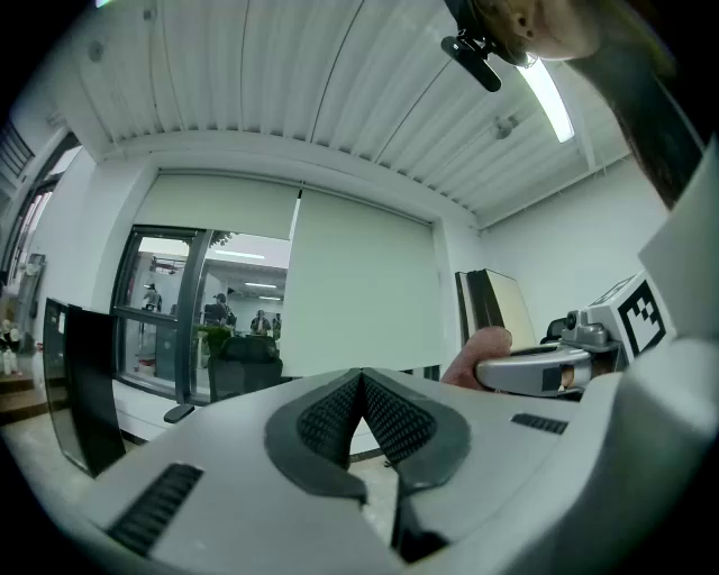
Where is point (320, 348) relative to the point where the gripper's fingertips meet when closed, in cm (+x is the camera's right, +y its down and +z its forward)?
(-34.3, 47.9, 125.6)

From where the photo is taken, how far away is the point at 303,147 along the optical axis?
1.444 m

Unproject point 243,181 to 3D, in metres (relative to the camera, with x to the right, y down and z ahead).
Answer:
(-1.227, -1.099, 1.404)

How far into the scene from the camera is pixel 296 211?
1577 mm

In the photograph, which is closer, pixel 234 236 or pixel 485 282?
pixel 234 236

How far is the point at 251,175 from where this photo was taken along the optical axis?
1.423 m

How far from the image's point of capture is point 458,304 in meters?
1.863

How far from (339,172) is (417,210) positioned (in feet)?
3.619

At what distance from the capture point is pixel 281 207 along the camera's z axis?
1521mm

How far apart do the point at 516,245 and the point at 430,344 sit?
80.97 inches

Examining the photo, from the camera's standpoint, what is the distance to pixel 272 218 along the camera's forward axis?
4.796ft

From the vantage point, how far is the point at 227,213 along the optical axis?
129.3 cm

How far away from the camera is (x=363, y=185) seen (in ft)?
5.695

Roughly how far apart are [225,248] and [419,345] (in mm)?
2164

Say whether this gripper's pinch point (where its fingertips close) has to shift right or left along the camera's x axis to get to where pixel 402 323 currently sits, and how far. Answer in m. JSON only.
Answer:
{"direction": "right", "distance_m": 0.437}

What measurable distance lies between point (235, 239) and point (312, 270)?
0.785 meters

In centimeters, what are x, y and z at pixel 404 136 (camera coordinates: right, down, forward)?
(46.3, -155.4, 139.2)

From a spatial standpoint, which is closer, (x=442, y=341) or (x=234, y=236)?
(x=234, y=236)

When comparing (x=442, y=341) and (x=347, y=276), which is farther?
(x=442, y=341)

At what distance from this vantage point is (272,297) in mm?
1360

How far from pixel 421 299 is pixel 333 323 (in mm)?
1069

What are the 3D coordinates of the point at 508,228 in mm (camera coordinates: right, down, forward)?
(2378, -925, 2140)

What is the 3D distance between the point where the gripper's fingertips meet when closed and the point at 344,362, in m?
1.447

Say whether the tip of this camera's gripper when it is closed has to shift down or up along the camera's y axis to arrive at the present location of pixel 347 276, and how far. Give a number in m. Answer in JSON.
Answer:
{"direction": "up", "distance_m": 0.141}

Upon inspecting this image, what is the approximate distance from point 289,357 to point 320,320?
40.3cm
